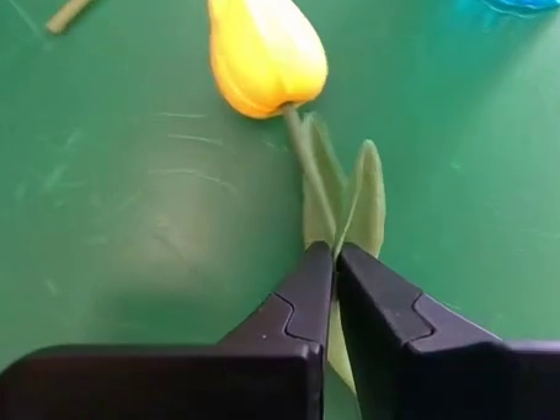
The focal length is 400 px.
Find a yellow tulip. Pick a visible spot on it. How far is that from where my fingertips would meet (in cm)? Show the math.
Where the fingertips would meet: at (341, 262), depth ≈ 10.9 cm
Yellow tulip: at (268, 60), depth ≈ 11.8 cm
Ahead = object depth − fingertip depth = 11.8 − 10.9 = 0.9 cm
Right of the fingertips ≈ -2.1 cm
Down from the fingertips ≈ -5.8 cm
Straight-line distance = √(ahead² + right² + down²) = √(0.9² + (-2.1)² + (-5.8)²) = 6.2 cm
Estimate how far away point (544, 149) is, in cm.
16.1
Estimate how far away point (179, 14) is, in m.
0.15
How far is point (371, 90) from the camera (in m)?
0.16
